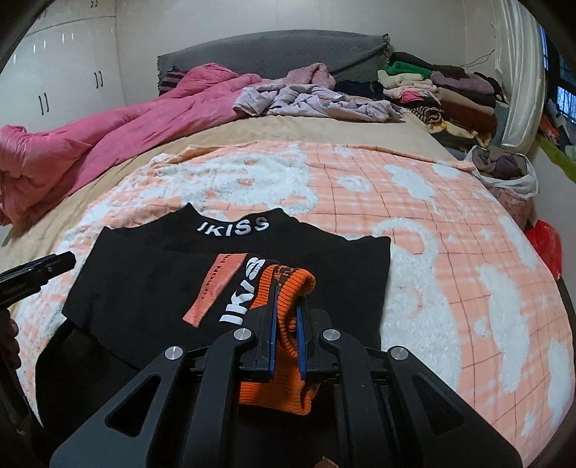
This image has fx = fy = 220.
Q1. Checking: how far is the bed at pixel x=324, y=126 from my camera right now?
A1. ~66.6 cm

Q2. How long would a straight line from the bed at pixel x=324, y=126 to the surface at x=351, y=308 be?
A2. ~65.2 cm

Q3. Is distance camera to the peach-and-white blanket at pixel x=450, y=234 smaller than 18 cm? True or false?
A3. false

